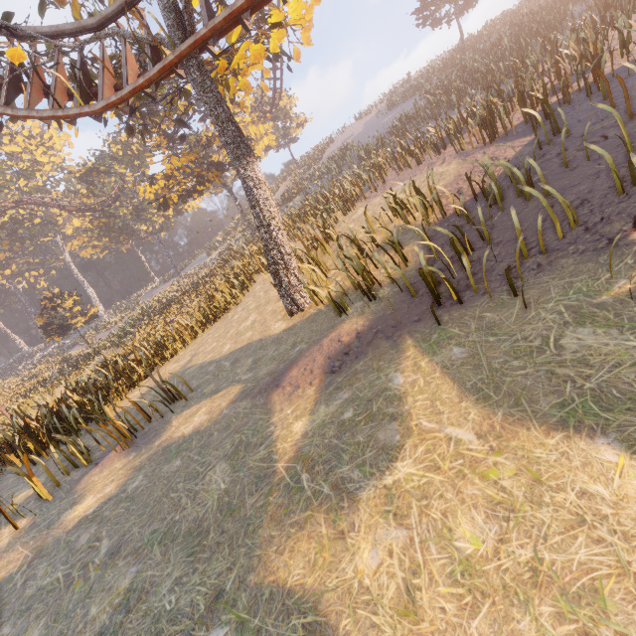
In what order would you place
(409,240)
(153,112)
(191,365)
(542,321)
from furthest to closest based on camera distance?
(153,112) → (191,365) → (409,240) → (542,321)

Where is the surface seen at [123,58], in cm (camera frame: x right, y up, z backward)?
(-500, 669, -819)

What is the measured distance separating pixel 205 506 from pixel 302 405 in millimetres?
1884

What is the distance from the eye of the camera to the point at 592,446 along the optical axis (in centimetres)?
254

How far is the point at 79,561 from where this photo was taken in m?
4.39

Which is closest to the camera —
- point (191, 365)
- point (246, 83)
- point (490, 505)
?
point (490, 505)

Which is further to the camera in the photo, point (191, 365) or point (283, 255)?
point (191, 365)

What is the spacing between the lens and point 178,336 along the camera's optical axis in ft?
50.3

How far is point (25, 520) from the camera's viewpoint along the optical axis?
21.1ft

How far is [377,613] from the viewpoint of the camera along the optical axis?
2.23 m

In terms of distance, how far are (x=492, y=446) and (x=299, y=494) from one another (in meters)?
2.06

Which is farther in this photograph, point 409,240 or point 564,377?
point 409,240

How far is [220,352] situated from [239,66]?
1229cm

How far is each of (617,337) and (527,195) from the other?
3848mm

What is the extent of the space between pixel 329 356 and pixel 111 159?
4933 centimetres

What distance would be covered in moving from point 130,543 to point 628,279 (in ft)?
23.1

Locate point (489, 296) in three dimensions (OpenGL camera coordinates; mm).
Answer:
(2628, 328, -4875)

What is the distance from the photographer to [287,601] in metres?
2.57

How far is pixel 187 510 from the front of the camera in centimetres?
424

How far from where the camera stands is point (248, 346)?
9.20 metres

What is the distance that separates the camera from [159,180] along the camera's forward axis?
1001 inches

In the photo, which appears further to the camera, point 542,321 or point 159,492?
point 159,492

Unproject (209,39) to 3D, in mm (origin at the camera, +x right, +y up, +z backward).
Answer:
(-2272, 5821, -6641)
